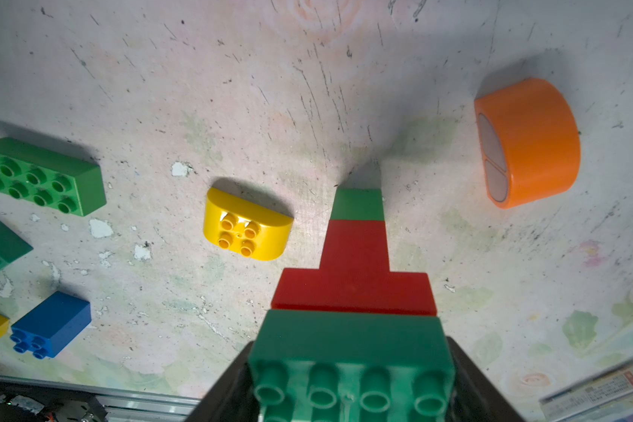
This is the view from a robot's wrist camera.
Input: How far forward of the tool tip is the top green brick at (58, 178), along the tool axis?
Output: 0.095m from the fingertips.
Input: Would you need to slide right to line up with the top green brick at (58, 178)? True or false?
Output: false
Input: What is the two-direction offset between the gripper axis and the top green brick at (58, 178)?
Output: It's 0.192m left and 0.026m up in the gripper's frame.
